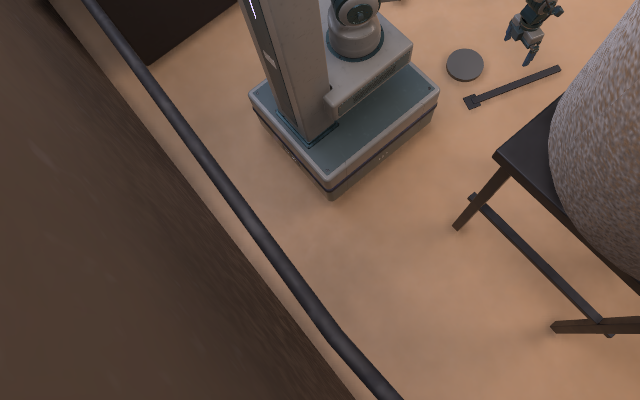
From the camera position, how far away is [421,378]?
1397 millimetres

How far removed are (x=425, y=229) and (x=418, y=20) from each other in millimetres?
876

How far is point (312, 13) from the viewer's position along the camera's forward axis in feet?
2.948

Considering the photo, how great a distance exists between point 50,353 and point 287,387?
51.2 centimetres

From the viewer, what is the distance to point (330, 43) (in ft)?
4.034

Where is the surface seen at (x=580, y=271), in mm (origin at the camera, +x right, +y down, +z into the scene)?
(863, 237, 1447)

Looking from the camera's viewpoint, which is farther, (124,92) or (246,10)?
(124,92)

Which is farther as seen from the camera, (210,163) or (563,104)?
(563,104)

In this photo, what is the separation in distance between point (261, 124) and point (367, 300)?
75.9 cm

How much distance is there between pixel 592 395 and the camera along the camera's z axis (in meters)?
1.340

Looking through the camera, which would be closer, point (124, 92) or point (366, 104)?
point (366, 104)

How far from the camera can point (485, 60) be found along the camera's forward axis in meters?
1.706

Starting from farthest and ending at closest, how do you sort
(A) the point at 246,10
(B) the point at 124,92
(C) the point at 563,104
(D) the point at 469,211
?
1. (B) the point at 124,92
2. (D) the point at 469,211
3. (A) the point at 246,10
4. (C) the point at 563,104

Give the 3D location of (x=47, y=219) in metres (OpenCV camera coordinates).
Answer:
(-0.238, 0.017, 0.381)

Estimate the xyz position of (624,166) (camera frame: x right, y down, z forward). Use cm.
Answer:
(42.2, -4.6, 60.6)

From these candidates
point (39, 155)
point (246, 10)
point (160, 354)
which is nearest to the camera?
point (160, 354)

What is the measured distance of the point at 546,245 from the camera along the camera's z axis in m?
1.482

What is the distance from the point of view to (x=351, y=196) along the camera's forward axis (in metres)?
1.595

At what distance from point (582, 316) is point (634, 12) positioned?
110.9cm

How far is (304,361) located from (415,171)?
32.90 inches

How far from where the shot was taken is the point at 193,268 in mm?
729

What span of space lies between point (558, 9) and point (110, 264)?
1478mm

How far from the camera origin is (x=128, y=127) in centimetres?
128.4
